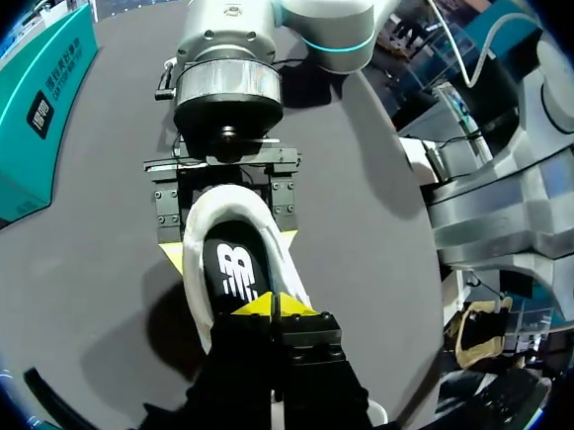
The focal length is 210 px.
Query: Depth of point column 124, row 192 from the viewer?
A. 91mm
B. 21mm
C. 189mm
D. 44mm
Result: C
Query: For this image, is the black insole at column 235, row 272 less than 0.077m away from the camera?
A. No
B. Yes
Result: A
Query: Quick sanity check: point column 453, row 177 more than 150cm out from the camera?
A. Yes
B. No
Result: B
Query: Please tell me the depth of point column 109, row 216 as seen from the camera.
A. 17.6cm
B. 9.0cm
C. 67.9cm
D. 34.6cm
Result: A
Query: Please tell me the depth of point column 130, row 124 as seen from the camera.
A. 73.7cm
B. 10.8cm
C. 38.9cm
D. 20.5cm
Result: D
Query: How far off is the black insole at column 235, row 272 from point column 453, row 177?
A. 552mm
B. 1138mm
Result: B
